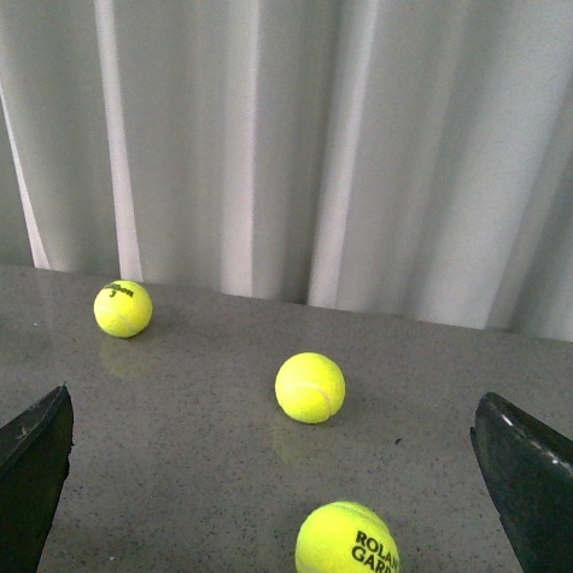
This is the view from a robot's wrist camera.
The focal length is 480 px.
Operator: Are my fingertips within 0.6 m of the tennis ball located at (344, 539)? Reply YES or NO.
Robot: YES.
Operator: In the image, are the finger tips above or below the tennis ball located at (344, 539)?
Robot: Above.
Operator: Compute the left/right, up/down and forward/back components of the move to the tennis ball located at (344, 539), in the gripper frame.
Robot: Right by 0.066 m, down by 0.213 m and forward by 0.107 m.
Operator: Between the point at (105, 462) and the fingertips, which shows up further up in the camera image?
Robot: The fingertips.
